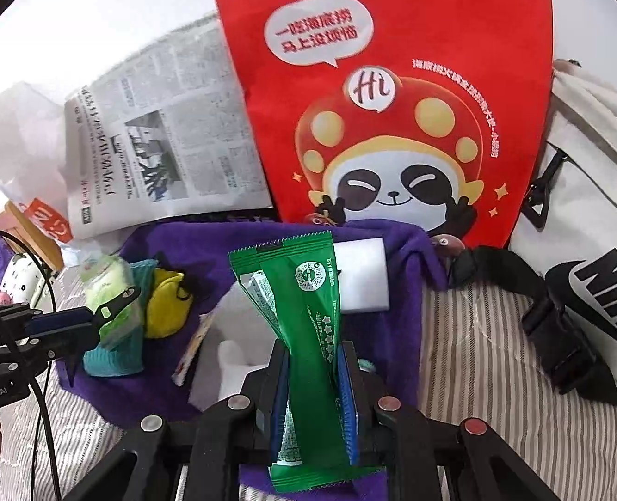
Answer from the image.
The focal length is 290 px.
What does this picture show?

A black gripper holds a shiny green packet above a purple cloth scattered with small items, with a red cartoon panda bag, a newspaper and a white bag with black straps behind it on a striped cover.

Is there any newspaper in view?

Yes, at the upper left.

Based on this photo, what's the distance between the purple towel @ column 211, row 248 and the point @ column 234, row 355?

Around 146 mm.

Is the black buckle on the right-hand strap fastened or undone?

It looks fastened.

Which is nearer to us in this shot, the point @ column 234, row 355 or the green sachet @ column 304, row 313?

The green sachet sits closer.

